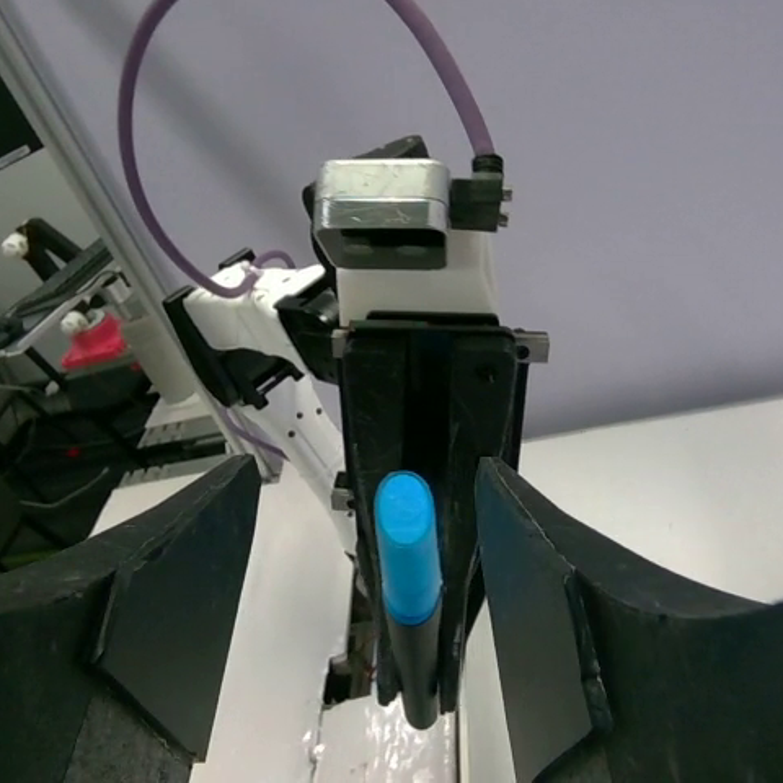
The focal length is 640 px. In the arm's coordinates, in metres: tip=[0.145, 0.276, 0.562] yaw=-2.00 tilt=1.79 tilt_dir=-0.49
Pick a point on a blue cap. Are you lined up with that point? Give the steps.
Blue cap: pixel (405, 514)
Spot straight below the gripper: (395, 543)
Offset right in the picture ≈ 0.004 m
Offset up in the picture ≈ 0.003 m
Picture right, in the arm's axes = (cos(yaw), sin(yaw)) = (cos(-2.00), sin(-2.00)) = (-0.416, -0.909)
Picture up, in the arm's axes = (-sin(yaw), cos(yaw)) = (0.909, -0.416)
Move = offset right × picture right + offset up × picture up = 0.004 × (-0.416, -0.909) + 0.003 × (0.909, -0.416) = (0.001, -0.005) m
Goal = tip + move = (0.145, 0.276) + (0.001, -0.005) = (0.146, 0.271) m
Distance to move = √(0.001² + (-0.005)²) = 0.005 m
Lined up (within 0.02 m)? 0.005 < 0.02, so yes
